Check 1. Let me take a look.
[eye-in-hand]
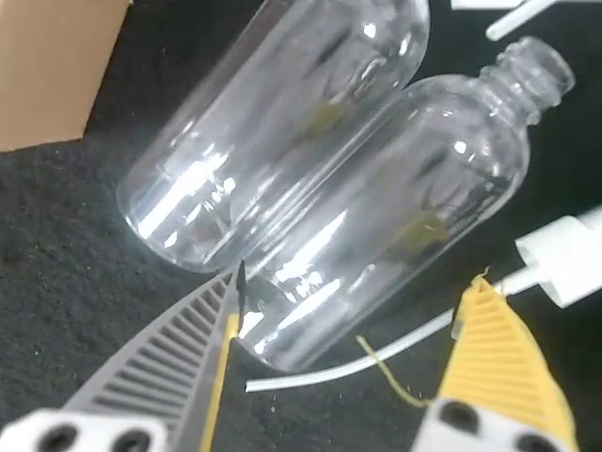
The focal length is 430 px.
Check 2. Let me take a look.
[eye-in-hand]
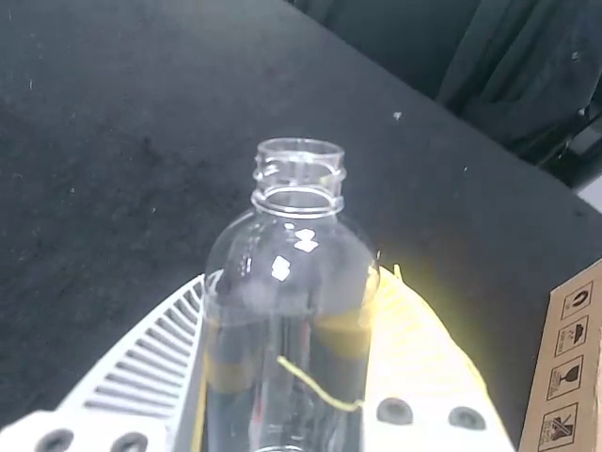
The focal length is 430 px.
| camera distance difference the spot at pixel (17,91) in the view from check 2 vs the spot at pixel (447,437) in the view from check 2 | 21cm. |
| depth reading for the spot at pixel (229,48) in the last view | 39cm. |
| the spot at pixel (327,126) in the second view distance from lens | 36cm. |
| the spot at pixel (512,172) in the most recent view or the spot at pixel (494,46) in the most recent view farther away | The spot at pixel (494,46) in the most recent view. |
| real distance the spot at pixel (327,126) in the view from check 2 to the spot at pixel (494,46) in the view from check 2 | 31cm. |
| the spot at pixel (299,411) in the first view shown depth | 18cm. |
